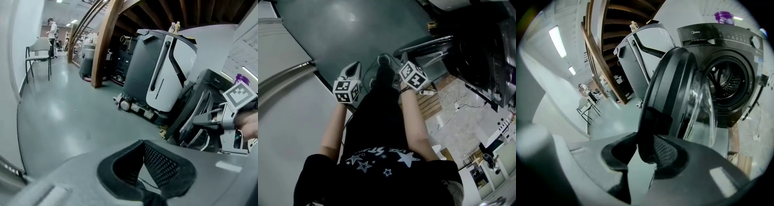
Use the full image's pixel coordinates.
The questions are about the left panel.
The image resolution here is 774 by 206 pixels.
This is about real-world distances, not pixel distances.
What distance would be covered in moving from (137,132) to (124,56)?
1.495 metres

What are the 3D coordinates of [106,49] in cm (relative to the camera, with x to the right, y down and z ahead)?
(-38.4, -84.0, 116.8)

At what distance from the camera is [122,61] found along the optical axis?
1668mm

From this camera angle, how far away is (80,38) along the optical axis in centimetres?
171.7

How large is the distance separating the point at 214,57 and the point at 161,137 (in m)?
2.117

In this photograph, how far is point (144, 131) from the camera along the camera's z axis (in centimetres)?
92.6

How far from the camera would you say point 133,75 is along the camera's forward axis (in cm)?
91.3

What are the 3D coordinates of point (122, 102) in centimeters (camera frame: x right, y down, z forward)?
(-9.0, -1.1, 113.2)

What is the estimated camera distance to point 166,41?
617 millimetres

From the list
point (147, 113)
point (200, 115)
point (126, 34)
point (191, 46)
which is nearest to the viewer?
point (200, 115)

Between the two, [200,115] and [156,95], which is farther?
[156,95]

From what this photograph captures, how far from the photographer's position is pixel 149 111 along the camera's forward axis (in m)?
1.020

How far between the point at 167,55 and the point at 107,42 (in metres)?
0.963

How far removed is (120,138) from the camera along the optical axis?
792 mm

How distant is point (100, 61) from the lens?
1224 mm

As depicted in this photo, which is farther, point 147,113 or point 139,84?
point 147,113

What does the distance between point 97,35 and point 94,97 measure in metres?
1.177
